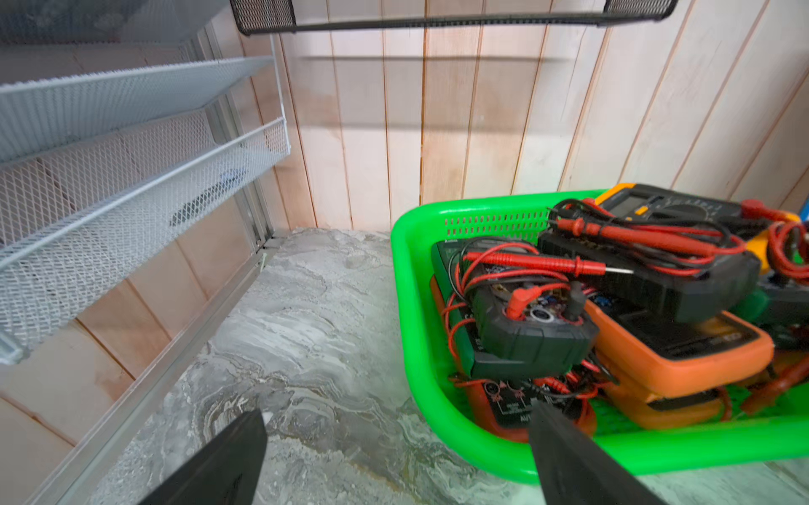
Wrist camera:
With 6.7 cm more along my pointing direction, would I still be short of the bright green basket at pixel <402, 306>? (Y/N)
Y
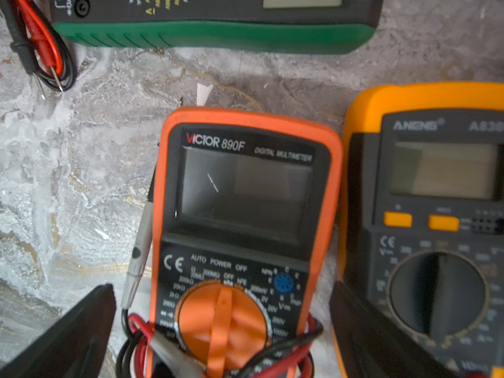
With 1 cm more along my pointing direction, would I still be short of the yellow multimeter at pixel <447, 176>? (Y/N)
Y
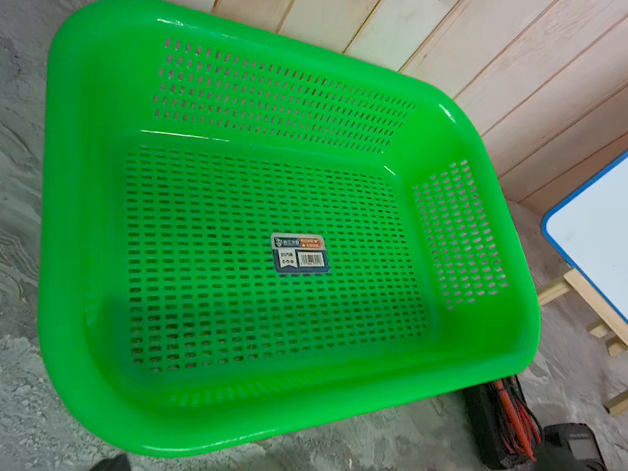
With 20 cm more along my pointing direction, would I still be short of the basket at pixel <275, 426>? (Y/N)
N
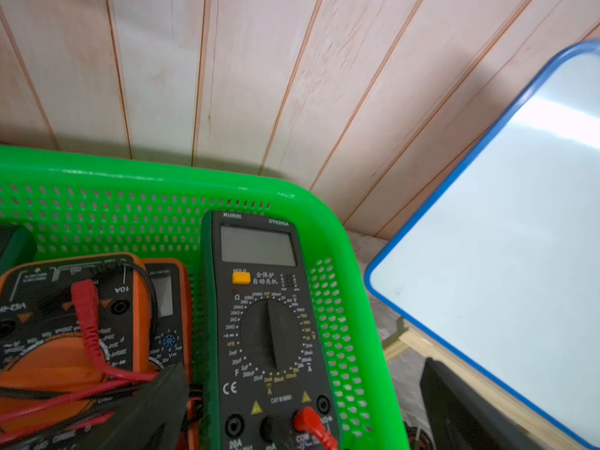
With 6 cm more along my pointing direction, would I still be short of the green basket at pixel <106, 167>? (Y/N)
Y
